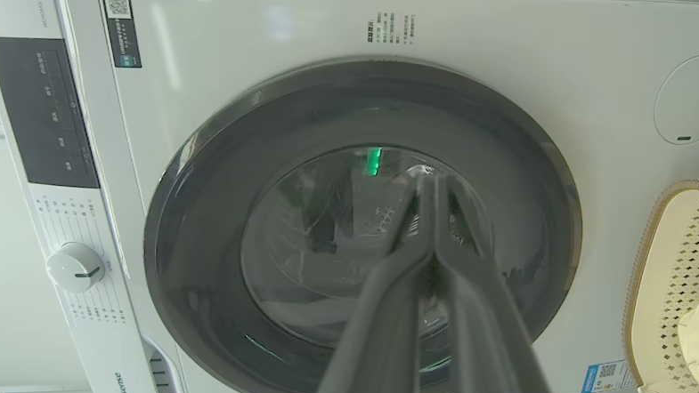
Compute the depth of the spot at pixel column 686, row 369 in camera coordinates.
Seen from the camera, the spot at pixel column 686, row 369 lies at a depth of 0.47 meters.
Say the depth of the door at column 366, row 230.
From the lens, the door at column 366, row 230 is about 0.59 meters away.
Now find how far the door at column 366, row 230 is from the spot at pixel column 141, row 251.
Taking depth into account, the spot at pixel column 141, row 251 and the door at column 366, row 230 are 0.26 meters apart.
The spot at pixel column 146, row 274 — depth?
The range from the camera to the spot at pixel column 146, row 274 is 0.49 meters.
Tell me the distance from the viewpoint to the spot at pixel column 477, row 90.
From the viewpoint of this photo, the spot at pixel column 477, row 90 is 0.40 meters away.
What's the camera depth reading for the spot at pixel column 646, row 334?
The picture puts the spot at pixel column 646, row 334 at a depth of 0.51 meters.
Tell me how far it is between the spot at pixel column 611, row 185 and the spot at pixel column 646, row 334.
distance from the spot at pixel column 611, row 185 to the spot at pixel column 646, row 334 is roughly 0.20 meters
